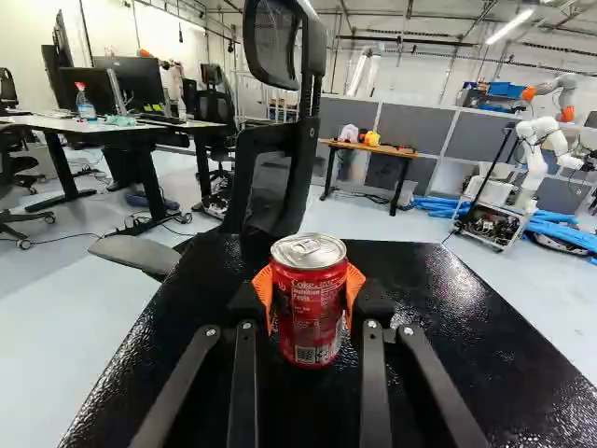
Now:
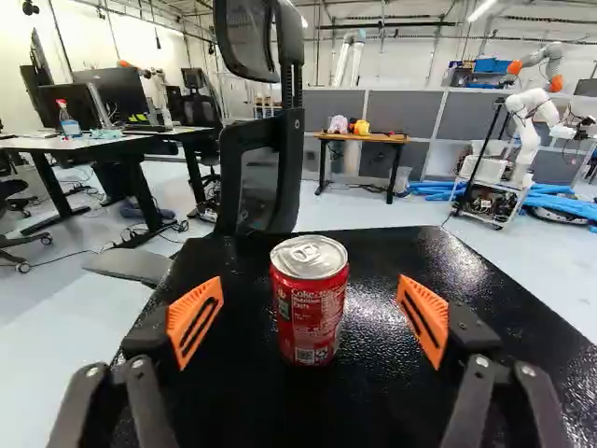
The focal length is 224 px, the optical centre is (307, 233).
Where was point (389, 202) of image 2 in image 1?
[392, 214]
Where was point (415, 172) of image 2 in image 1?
[420, 187]
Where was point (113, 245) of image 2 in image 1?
[116, 230]
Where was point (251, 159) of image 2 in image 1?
[265, 161]
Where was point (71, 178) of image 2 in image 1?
[80, 160]
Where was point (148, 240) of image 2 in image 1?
[151, 229]
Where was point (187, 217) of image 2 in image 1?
[192, 209]
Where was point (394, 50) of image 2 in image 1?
[410, 66]
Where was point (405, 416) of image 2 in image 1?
[395, 425]
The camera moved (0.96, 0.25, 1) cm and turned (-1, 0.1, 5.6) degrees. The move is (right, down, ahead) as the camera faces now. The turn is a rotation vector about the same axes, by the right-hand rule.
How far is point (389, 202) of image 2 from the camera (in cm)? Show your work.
Same point in image 1: (392, 214)
Lens distortion: small
Without the rotation = (392, 214) rotated by (1, -0.1, -5.6) degrees = (389, 202)
Parallax in x = 389 - 389 = 0 px, too small to triangulate
Estimated depth ≈ 271.4 cm
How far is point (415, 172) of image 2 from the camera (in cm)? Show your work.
Same point in image 1: (420, 187)
Lens distortion: small
Without the rotation = (420, 187) rotated by (1, -0.1, -5.6) degrees = (415, 172)
Parallax in x = 415 - 415 = 0 px, too small to triangulate
Estimated depth ≈ 293.4 cm
